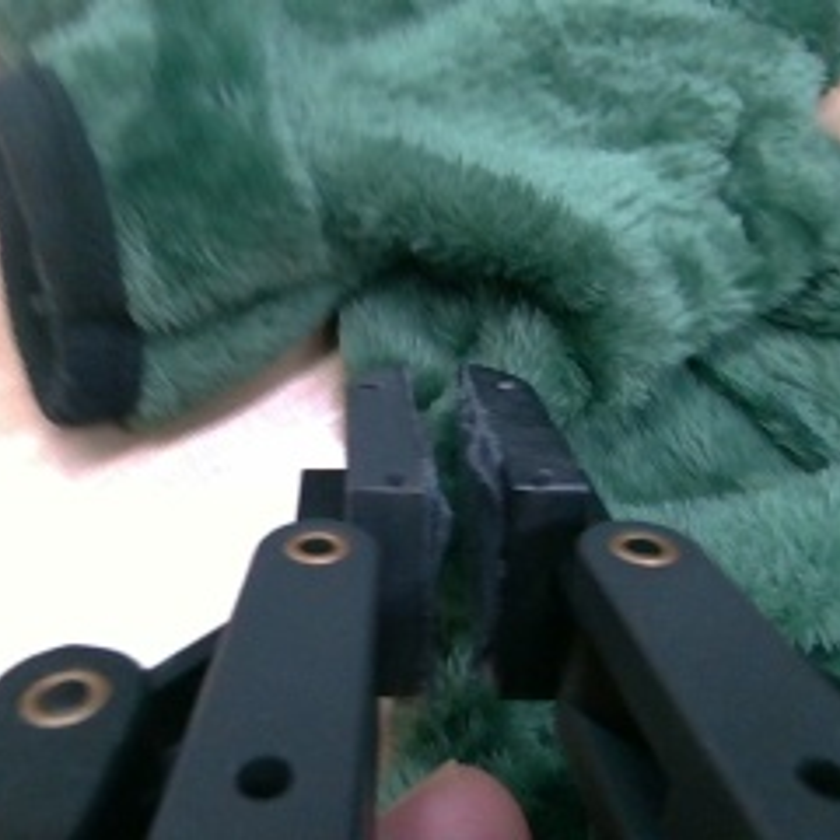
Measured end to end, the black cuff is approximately 47 mm.
